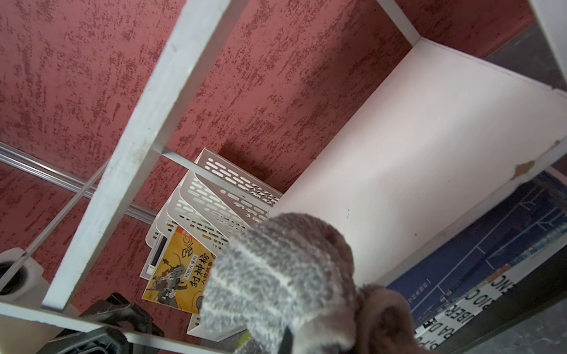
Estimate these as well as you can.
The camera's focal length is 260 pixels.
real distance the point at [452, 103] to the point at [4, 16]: 74.7 cm.
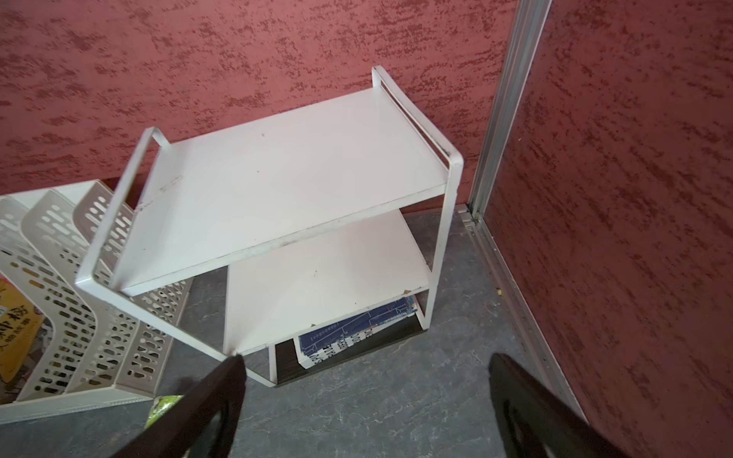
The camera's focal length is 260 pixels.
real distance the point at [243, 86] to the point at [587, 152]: 51.8 cm.
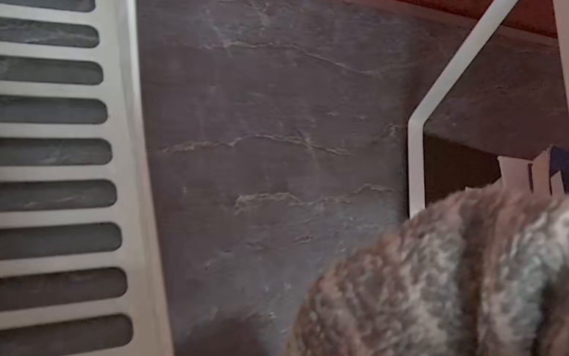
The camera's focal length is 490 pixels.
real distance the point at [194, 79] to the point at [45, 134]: 9.0 cm.
